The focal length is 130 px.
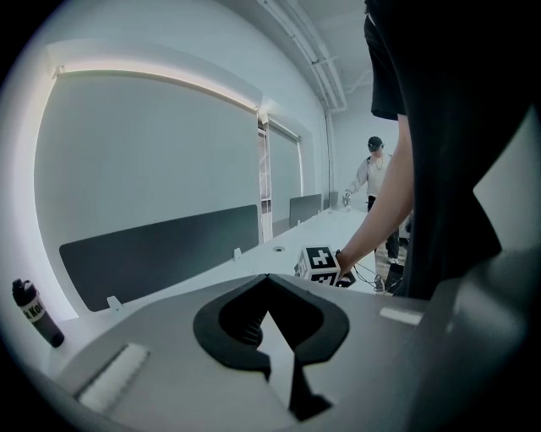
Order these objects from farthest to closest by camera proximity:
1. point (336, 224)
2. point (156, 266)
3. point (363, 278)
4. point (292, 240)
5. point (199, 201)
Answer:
point (336, 224)
point (292, 240)
point (199, 201)
point (363, 278)
point (156, 266)

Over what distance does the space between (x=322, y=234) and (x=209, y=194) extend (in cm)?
77.1

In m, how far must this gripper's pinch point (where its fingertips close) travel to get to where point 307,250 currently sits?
0.163

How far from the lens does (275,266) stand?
21.35 inches

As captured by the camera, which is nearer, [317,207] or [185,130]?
[185,130]

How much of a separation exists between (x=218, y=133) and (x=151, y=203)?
0.485m

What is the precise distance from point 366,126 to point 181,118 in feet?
8.895

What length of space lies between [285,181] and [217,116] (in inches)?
32.17

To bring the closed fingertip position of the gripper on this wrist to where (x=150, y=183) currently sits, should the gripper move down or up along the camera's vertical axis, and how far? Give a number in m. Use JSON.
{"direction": "up", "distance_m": 0.184}

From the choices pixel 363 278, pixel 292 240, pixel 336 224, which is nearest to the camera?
pixel 363 278

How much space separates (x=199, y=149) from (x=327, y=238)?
91.2 cm

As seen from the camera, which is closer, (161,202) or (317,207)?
(161,202)

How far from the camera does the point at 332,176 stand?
6.614ft

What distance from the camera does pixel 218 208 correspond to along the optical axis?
668mm

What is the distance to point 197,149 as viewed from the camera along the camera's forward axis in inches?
21.05

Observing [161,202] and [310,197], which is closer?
[161,202]

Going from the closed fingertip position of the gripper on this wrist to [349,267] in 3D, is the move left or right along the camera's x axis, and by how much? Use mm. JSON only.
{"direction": "right", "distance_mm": 179}

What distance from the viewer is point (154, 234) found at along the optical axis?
325 mm

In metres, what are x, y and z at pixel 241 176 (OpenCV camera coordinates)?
(-0.167, -0.238, 0.759)

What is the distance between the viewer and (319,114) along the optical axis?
1544 millimetres

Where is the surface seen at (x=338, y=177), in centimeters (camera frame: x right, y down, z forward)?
(128.2, -69.3, 212.3)

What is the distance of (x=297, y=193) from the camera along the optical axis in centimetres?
143.6

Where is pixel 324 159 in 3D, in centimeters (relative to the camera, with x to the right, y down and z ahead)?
(82.3, -83.6, 171.6)

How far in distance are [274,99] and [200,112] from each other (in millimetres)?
610

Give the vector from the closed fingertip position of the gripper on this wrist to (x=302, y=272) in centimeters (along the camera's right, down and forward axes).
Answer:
(6.1, 6.6, 13.6)

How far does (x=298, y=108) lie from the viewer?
1.089 m

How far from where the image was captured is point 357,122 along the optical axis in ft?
5.681
